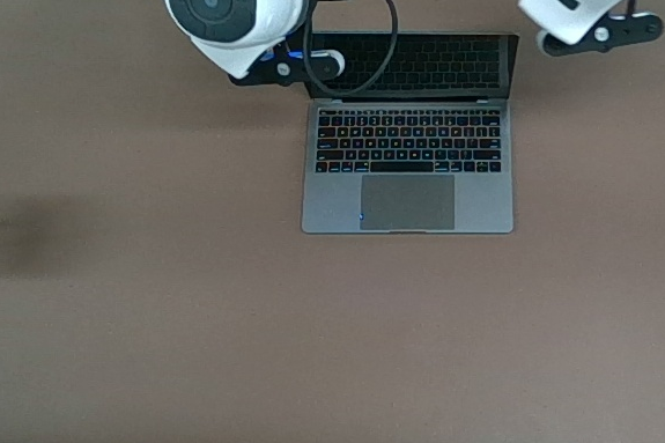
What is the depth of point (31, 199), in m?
1.110
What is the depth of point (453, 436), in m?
1.002
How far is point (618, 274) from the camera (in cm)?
107.4
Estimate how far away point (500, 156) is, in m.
1.121
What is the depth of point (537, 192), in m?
1.112
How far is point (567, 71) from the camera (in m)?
1.178
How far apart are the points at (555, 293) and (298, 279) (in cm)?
36.4
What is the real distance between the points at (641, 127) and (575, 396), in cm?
41.4
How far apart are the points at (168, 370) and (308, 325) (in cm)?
19.7
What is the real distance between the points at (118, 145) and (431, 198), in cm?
48.1
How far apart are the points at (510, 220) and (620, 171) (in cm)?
18.4
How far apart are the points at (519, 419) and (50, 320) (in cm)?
66.3
